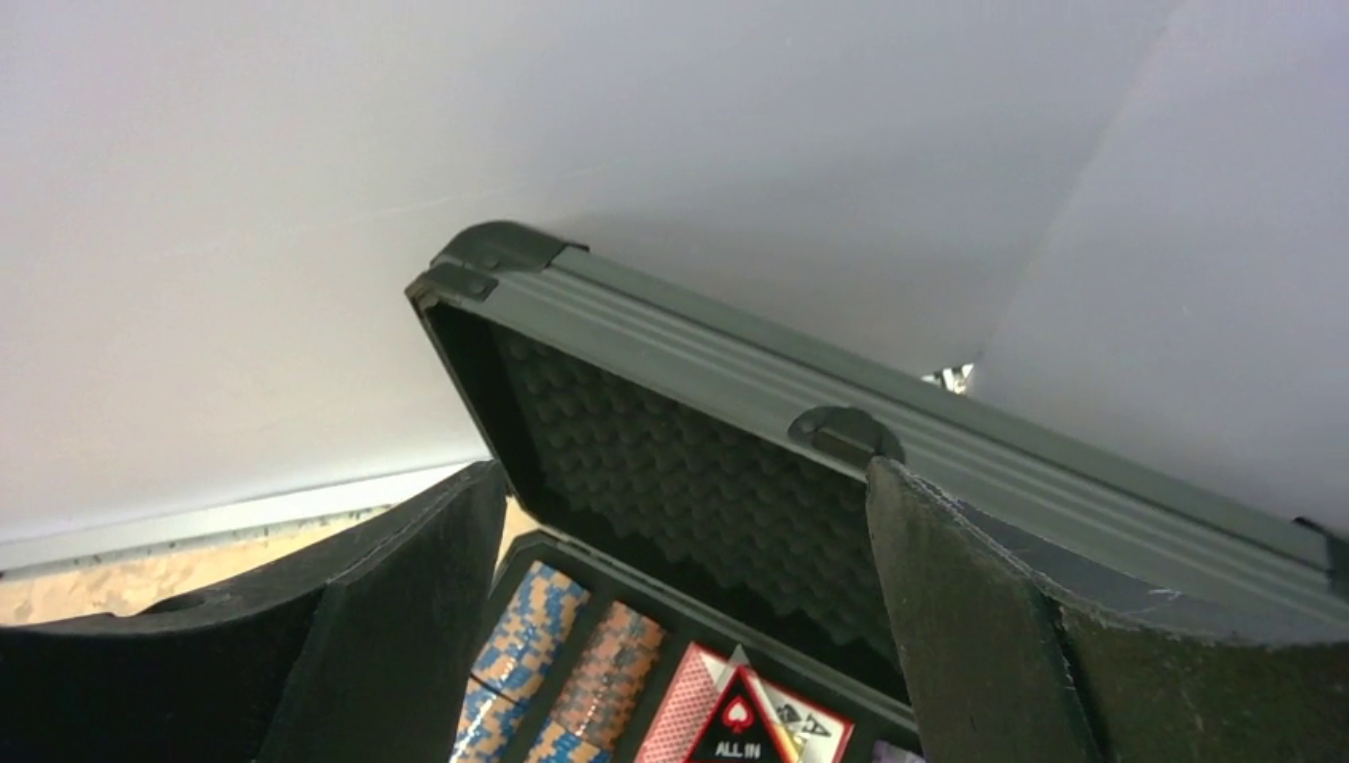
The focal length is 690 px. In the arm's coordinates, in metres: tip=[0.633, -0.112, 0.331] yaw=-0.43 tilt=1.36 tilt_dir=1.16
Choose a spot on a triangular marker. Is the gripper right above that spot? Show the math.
Triangular marker: at (742, 716)
Where the gripper would land: (739, 684)
Error right in the picture ≈ 0.000 m
Error up in the picture ≈ -0.015 m
Picture right, in the arm's axes = (cos(yaw), sin(yaw)) = (cos(-0.43), sin(-0.43)) = (0.909, -0.417)
Picture up, in the arm's axes = (-sin(yaw), cos(yaw)) = (0.417, 0.909)
Move = error right · picture right + error up · picture up = 0.000 · (0.909, -0.417) + (-0.015) · (0.417, 0.909) = (-0.006, -0.014) m
Goal = tip + move = (0.633, -0.112) + (-0.006, -0.014) = (0.627, -0.126) m
Distance to move = √((-0.006)² + (-0.014)²) = 0.015 m
Lined up (within 0.02 m)? 0.015 < 0.02, so yes
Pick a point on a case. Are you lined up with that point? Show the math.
Case: at (686, 428)
Where the gripper would land: (739, 684)
Error right in the picture ≈ -0.011 m
Error up in the picture ≈ 0.080 m
Picture right, in the arm's axes = (cos(yaw), sin(yaw)) = (cos(-0.43), sin(-0.43)) = (0.909, -0.417)
Picture up, in the arm's axes = (-sin(yaw), cos(yaw)) = (0.417, 0.909)
Move = error right · picture right + error up · picture up = -0.011 · (0.909, -0.417) + 0.080 · (0.417, 0.909) = (0.023, 0.077) m
Goal = tip + move = (0.633, -0.112) + (0.023, 0.077) = (0.656, -0.035) m
Distance to move = √(0.023² + 0.077²) = 0.080 m
Lined up (within 0.02 m)? 0.080 ≥ 0.02, so no
